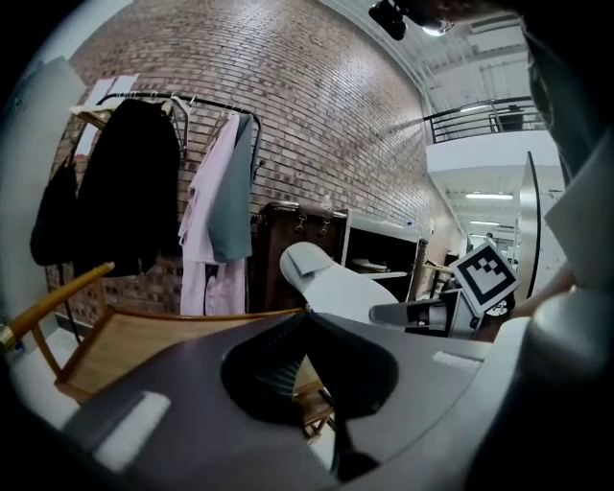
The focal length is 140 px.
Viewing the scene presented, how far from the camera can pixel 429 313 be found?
0.128 metres

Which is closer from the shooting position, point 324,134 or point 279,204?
point 279,204

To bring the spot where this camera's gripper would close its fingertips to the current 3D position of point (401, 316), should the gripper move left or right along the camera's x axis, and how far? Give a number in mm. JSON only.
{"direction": "right", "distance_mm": 112}

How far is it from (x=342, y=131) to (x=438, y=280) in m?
3.019

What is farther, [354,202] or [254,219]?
[354,202]

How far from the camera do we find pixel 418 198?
1973 millimetres

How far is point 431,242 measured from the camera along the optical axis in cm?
253.9

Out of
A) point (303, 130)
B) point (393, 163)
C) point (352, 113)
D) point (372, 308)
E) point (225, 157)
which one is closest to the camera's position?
point (372, 308)

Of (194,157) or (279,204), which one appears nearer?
(279,204)

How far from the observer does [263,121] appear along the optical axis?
0.770m

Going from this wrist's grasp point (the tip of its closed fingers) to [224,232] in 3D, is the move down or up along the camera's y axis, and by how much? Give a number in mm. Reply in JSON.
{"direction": "up", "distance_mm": 81}

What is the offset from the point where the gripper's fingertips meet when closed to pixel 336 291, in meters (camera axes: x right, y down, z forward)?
(0.045, 0.033, 0.137)

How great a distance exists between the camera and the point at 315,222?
1.840 feet

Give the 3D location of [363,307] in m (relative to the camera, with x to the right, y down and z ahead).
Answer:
(0.089, 0.103, 0.209)

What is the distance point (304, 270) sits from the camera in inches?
11.34

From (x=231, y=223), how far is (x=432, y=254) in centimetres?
382.9

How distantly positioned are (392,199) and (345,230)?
1.375 m

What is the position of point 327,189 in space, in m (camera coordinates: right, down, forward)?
(0.164, -0.417, 1.086)

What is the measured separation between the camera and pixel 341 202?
116.7 centimetres

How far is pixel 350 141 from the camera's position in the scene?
45.15 inches

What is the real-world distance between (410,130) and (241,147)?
9.385 ft

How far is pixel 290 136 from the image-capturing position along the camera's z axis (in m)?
0.879

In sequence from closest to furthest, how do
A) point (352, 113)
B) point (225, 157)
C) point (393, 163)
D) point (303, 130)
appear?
point (225, 157)
point (303, 130)
point (352, 113)
point (393, 163)

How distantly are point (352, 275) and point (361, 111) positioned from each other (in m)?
1.802

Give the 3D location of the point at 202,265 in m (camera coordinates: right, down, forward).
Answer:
(-0.384, 0.084, 0.467)

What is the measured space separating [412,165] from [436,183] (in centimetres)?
131.2

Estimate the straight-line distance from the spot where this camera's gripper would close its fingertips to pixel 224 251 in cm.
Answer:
35.8
